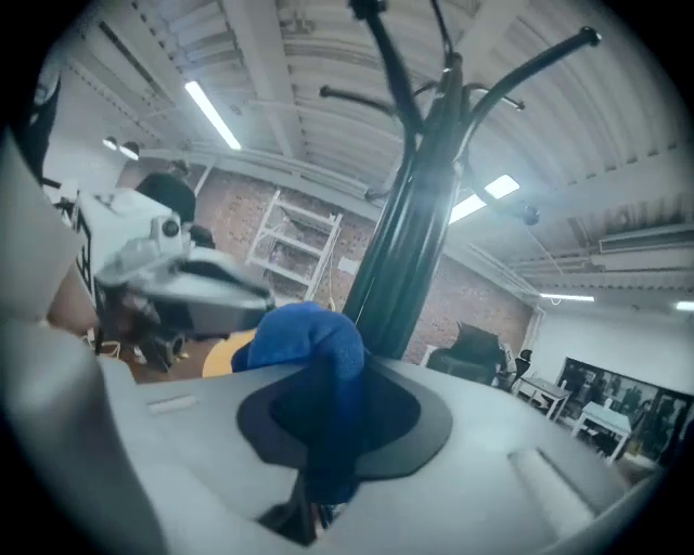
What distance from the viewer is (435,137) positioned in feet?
0.350

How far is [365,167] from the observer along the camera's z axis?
2.359m

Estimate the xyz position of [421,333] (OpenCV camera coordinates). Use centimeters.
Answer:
(134.8, 111.9, 287.8)

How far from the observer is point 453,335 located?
9.602 feet

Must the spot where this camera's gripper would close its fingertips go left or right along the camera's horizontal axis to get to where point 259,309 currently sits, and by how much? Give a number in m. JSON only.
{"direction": "left", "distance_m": 0.051}

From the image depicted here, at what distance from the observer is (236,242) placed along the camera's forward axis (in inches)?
103.07

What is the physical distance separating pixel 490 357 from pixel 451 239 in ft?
7.938

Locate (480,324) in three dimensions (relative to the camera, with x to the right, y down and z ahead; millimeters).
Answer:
(2880, 1105, 2970)

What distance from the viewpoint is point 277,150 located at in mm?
2343

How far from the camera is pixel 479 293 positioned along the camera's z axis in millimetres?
2961

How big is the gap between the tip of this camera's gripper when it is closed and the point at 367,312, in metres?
0.033

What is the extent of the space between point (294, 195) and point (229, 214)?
1320 mm

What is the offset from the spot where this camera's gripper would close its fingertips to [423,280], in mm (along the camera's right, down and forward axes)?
(58, -49, 2)

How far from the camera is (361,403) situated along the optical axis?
0.087 meters

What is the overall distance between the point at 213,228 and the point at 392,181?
3.291m

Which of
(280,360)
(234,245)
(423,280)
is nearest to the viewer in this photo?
(280,360)

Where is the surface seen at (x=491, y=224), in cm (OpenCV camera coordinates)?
(216.1, -76.4, 198.6)

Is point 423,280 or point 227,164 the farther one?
point 227,164

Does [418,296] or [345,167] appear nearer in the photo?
[418,296]

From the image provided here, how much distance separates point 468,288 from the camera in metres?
2.940

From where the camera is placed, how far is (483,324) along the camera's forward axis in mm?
2974

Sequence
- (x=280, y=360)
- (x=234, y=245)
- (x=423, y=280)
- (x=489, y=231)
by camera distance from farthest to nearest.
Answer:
(x=234, y=245)
(x=489, y=231)
(x=423, y=280)
(x=280, y=360)

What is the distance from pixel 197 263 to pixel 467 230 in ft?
10.718

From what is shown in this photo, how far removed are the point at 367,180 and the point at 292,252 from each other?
6.036 ft

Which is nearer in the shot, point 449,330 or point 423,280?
point 423,280

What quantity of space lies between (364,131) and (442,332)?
360.3cm

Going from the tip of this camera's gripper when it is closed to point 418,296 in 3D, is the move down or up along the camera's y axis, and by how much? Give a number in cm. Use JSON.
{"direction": "up", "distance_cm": 3.8}
